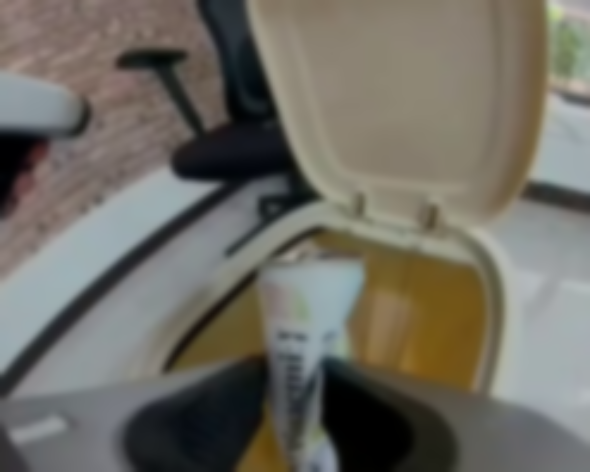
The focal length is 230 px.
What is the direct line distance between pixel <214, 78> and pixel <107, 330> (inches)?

55.8 in.

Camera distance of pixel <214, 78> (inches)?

46.3 in.

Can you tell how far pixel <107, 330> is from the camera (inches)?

28.9 in.

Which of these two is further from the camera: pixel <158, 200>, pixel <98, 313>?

Pixel <158, 200>.

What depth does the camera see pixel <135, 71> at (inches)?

32.8 in.

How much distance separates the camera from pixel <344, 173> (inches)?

8.1 in.

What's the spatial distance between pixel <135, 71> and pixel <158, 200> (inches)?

25.9 in.

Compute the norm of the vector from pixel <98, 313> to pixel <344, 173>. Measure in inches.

45.6 in.

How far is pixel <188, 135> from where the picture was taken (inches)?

45.3 in.

